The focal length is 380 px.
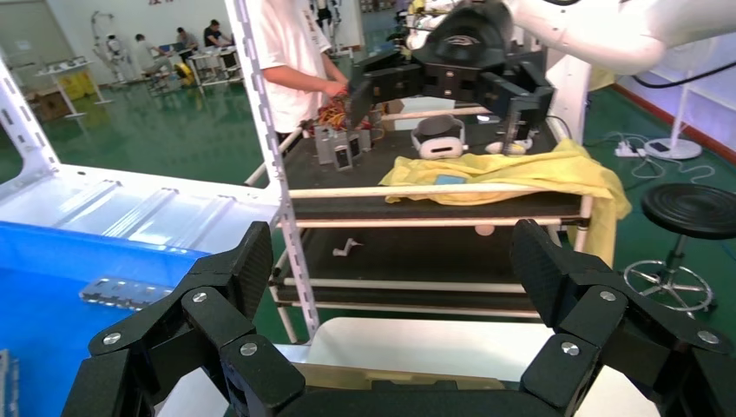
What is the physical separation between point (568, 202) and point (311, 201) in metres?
0.809

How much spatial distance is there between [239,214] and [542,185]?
2.688 feet

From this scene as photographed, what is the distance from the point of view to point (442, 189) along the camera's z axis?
1.109m

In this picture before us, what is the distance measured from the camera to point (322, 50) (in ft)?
6.160

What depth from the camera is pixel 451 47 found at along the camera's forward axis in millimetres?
332

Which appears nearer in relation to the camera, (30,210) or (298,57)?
(30,210)

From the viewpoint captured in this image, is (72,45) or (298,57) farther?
(72,45)

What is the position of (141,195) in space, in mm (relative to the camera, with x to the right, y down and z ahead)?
(-427, -34, 703)

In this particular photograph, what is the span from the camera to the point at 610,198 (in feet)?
3.498

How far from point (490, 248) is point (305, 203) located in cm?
75.7

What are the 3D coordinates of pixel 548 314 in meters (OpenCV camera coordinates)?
(0.061, 0.034, 0.126)

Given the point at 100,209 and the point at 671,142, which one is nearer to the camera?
the point at 100,209

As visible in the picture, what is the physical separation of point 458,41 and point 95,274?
1.730ft

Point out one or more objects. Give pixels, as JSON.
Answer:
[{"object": "black cart", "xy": [434, 225]}]

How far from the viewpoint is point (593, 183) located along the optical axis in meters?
1.055

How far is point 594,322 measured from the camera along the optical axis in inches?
3.64

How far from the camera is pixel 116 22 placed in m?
5.459

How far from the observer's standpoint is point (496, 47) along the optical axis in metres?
0.332
